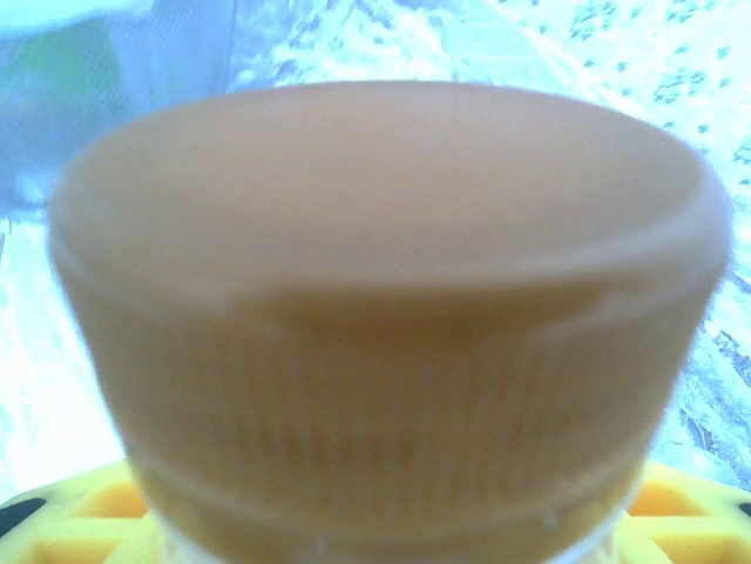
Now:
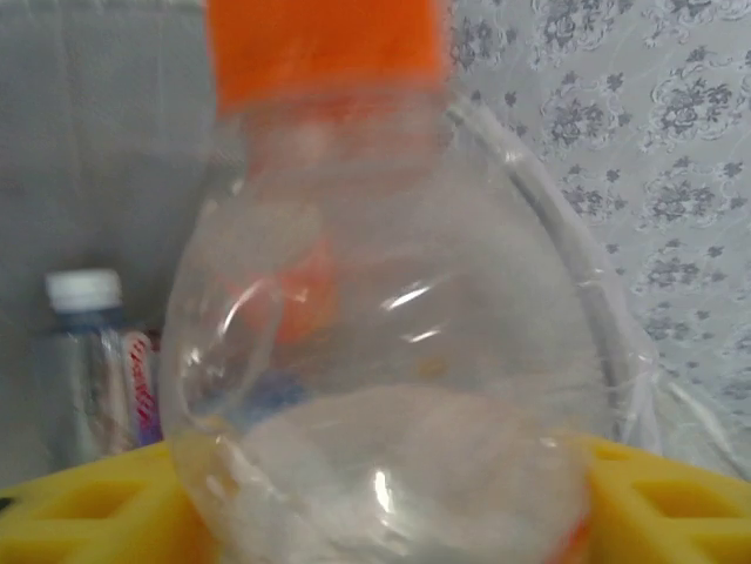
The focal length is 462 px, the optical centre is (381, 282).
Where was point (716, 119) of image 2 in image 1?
out of view
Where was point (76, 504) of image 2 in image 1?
on the gripper
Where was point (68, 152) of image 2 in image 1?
out of view
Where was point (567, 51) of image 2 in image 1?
out of view
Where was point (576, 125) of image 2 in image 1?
out of view
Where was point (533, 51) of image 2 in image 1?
out of view
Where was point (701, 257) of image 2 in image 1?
out of view
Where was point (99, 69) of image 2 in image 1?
out of view
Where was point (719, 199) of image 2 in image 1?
out of view
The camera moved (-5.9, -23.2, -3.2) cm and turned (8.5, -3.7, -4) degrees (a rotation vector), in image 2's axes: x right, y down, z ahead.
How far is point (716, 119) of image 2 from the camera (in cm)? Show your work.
Match in image 1: out of view, so can't triangulate
Depth by eye: about 34.3 cm
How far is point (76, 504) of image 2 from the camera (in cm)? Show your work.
Match in image 1: it moves with the camera, so can't triangulate
Depth by eye: about 6.9 cm
